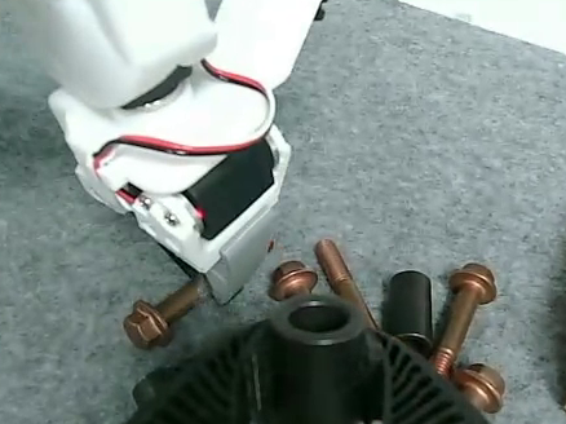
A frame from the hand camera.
farther from camera: the black sleeve @ column 319, row 415 or the spot at pixel column 241, row 211? Reply in plain English.
The spot at pixel column 241, row 211 lies farther out.
farther from camera: the spot at pixel column 29, row 222 or the spot at pixel column 147, row 362? Reply in plain English.
The spot at pixel column 29, row 222 lies farther out.
farther from camera: the spot at pixel column 290, row 195 or the spot at pixel column 459, row 83? Reply in plain English.
The spot at pixel column 459, row 83 lies farther out.
Depth of the spot at pixel column 465, row 303 from the viewer? Reply in plain English.
Estimated at 9.1 inches.
What's the z-distance of the spot at pixel column 265, row 230 from the camera? Reply in plain English.
It's roughly 8.4 inches from the lens.
Distance, the spot at pixel column 147, row 362 to the black sleeve @ column 319, row 415? Reply in plain English.
roughly 4.8 inches
Distance from the spot at pixel column 29, row 222 to the spot at pixel column 290, row 195? Reply in plain English.
About 4.6 inches, straight-line.
Estimate how far the spot at pixel column 465, row 303 lies from the spot at pixel column 265, row 230 in the physical scene. Reply in plain English.
My estimate is 3.5 inches.
